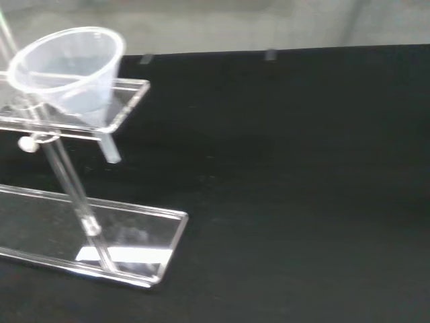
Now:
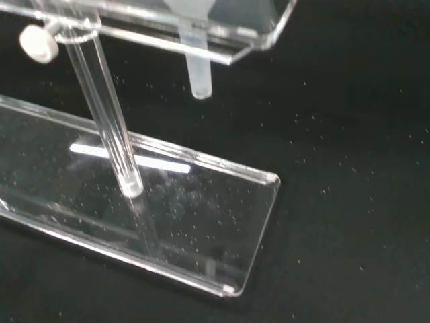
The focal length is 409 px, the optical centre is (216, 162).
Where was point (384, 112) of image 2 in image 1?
[258, 167]
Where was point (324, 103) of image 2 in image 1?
[221, 166]
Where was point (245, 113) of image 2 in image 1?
[170, 178]
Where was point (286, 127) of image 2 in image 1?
[195, 183]
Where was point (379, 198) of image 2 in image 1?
[249, 218]
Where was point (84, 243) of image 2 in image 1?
[63, 266]
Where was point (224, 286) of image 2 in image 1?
[149, 280]
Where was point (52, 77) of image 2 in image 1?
[44, 171]
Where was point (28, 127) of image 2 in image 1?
[28, 203]
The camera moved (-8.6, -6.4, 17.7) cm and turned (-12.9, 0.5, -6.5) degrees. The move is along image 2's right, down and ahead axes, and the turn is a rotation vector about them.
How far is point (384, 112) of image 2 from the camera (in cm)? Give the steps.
In image 1: (258, 167)
Lens distortion: small
With the camera's turn undone = (258, 167) rotated by (12.9, -0.5, 6.5) degrees = (260, 79)
Parallax in x = 260 − 384 = -124 px
Pixels from centre = 260 − 216 = 44 px
Depth = (focal length × move right − pixels from centre × move ahead) ÷ parallax = (409 × (-8.6) − 44 × 17.7) ÷ (-124) = (-3517.4 − 778.8) ÷ (-124) = -4296.2 ÷ (-124) = 34.6 cm
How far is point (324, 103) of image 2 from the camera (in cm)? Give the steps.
In image 1: (221, 166)
Lens distortion: small
With the camera's turn undone = (221, 166) rotated by (12.9, -0.5, 6.5) degrees = (222, 73)
Parallax in x = 222 − 324 = -102 px
Pixels from centre = 222 − 216 = 6 px
Depth = (focal length × move right − pixels from centre × move ahead) ÷ parallax = (409 × (-8.6) − 6 × 17.7) ÷ (-102) = (-3517.4 − 106.2) ÷ (-102) = -3623.6 ÷ (-102) = 35.5 cm
